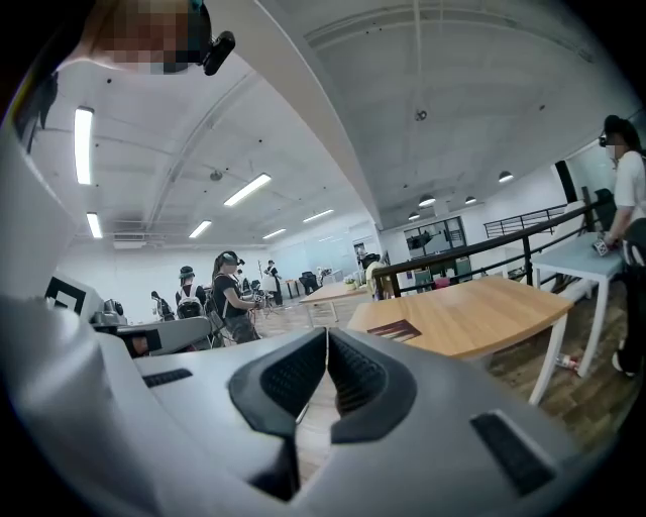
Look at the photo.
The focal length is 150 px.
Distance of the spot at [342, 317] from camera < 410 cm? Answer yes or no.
Yes
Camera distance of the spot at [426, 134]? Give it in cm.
262 cm
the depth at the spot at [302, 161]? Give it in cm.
328 cm
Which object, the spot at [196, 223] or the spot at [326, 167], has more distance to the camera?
The spot at [196, 223]
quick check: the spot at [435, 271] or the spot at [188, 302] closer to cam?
The spot at [188, 302]
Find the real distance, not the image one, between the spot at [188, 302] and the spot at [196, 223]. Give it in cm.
465 cm
